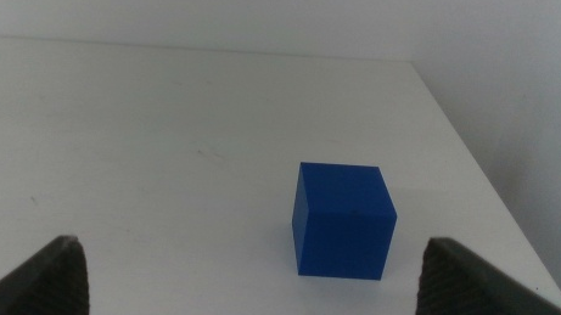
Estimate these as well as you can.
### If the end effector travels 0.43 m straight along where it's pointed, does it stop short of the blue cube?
no

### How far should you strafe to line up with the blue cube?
0.059 m right

